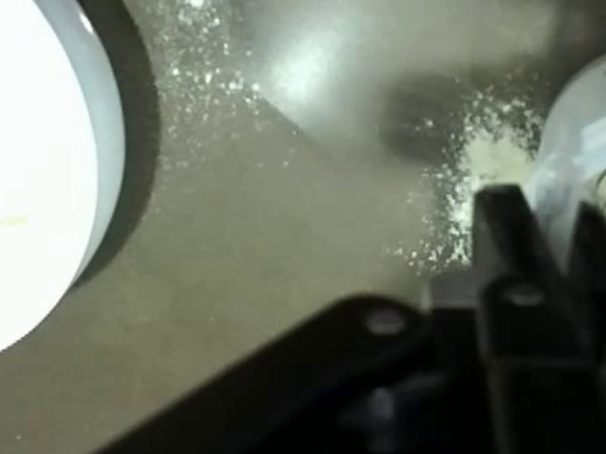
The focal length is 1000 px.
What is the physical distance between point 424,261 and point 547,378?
27.5 centimetres

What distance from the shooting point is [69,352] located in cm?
42.7

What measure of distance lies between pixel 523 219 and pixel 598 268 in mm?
18

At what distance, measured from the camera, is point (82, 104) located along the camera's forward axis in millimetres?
309

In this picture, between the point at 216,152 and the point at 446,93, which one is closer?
the point at 446,93

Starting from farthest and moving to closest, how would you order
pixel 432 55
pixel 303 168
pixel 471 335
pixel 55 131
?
pixel 303 168, pixel 432 55, pixel 55 131, pixel 471 335

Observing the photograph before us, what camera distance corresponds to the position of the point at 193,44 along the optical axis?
364 millimetres

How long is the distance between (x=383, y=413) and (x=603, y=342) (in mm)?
33

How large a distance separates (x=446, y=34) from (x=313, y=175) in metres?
0.073

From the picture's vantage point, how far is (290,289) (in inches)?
15.48

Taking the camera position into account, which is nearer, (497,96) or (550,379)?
(550,379)

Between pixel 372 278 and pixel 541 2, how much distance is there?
12.1cm

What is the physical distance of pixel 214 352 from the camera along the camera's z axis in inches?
16.22

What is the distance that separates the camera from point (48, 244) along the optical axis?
335mm

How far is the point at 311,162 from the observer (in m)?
0.371

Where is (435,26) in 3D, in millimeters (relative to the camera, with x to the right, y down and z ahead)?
(46, -70, 342)

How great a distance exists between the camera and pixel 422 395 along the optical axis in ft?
0.398

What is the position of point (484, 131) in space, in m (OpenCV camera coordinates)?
(0.065, -0.034, 0.352)

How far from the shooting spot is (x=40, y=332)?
42.7cm

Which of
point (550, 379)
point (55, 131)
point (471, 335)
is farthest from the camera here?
point (55, 131)

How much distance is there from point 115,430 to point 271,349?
337 millimetres

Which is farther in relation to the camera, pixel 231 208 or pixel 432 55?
pixel 231 208

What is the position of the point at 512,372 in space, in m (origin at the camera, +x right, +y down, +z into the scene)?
(0.022, 0.015, 0.103)
